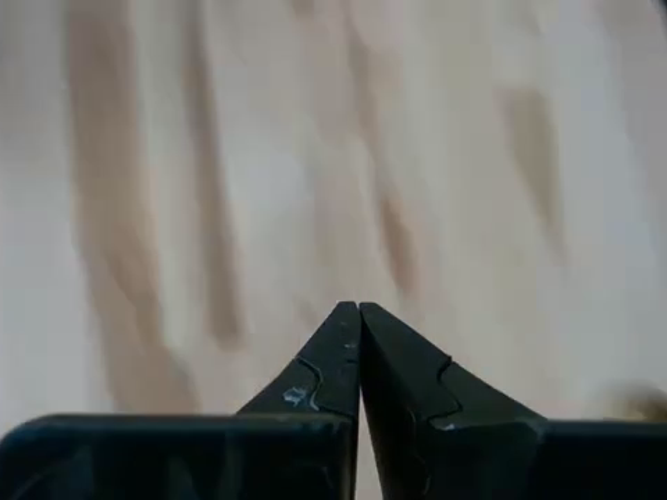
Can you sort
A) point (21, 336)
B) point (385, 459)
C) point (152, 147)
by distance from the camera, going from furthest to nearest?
point (152, 147) > point (21, 336) > point (385, 459)

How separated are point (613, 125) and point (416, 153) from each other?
0.449ft

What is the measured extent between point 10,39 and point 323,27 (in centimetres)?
20.2

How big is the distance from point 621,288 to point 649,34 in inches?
7.39

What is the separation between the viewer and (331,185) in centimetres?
27.7

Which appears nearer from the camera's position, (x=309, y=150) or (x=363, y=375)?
(x=363, y=375)

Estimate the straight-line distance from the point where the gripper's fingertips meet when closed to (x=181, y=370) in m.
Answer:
0.17

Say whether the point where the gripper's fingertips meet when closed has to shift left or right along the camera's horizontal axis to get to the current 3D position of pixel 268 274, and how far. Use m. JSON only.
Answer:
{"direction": "left", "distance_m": 0.044}

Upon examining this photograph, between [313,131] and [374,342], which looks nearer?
[374,342]

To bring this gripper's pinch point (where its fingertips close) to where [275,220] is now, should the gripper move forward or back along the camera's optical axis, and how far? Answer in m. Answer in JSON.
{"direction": "forward", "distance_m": 0.159}

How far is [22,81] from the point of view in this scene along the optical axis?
274mm

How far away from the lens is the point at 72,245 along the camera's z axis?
254 mm

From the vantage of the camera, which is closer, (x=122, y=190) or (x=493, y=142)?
(x=122, y=190)

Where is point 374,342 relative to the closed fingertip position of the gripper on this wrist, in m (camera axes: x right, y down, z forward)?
(0.001, -0.003, -0.026)

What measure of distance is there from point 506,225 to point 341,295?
11.2 centimetres

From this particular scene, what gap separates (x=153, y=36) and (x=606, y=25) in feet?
1.03

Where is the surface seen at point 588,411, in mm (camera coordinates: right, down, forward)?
(145, 92, 259)

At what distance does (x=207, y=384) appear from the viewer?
9.61 inches

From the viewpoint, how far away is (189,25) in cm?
29.4

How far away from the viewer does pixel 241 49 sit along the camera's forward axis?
29.3 cm

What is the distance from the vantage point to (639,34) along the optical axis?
12.74 inches

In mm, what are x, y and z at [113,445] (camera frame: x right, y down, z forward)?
(-17, 15, 34)

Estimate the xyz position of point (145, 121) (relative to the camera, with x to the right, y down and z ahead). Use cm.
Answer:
(-11.7, -8.0, 27.6)

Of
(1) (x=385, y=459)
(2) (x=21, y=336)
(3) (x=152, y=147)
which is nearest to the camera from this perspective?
(1) (x=385, y=459)

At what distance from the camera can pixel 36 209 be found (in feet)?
0.84

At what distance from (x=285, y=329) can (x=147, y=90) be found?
0.569 feet

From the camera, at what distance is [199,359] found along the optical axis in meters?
0.25
